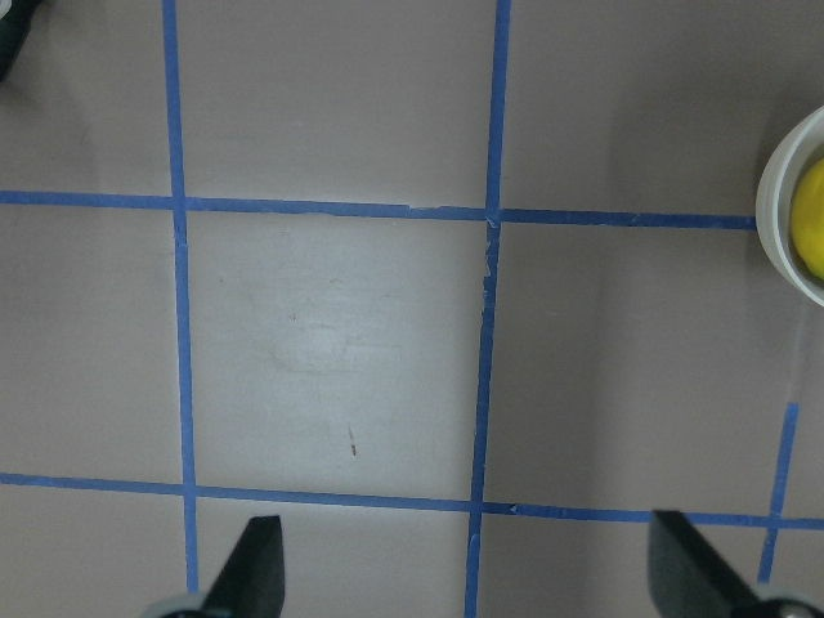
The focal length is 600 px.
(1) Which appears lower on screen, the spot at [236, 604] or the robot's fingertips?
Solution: the spot at [236, 604]
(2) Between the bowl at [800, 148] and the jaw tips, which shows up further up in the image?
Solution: the bowl at [800, 148]
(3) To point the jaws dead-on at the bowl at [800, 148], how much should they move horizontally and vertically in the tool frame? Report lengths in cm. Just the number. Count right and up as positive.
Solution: 24.3, 13.9
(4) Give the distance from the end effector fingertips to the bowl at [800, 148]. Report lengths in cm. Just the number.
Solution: 38.0
